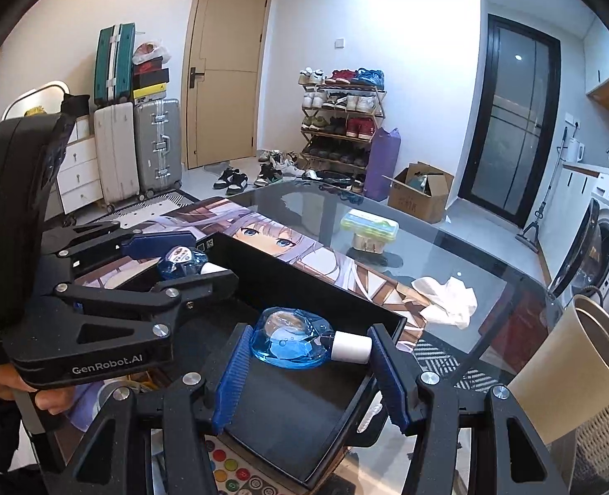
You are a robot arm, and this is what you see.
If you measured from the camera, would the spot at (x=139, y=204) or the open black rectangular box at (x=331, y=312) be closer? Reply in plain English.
Out of the spot at (x=139, y=204) and the open black rectangular box at (x=331, y=312), closest to the camera is the open black rectangular box at (x=331, y=312).
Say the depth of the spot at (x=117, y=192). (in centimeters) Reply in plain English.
Looking through the camera, the spot at (x=117, y=192) is about 142.4 cm away.
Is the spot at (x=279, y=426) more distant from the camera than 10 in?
no
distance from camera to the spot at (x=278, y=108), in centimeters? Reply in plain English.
The spot at (x=278, y=108) has a depth from the camera of 244.2 cm.
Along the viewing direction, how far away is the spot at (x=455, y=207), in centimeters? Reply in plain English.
Measured from the camera, the spot at (x=455, y=207) is 204.4 cm away.
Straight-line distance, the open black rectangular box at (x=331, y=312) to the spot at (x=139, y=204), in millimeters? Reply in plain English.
Measured in 3D, the distance from the open black rectangular box at (x=331, y=312) to the spot at (x=139, y=204) is 1844 mm.
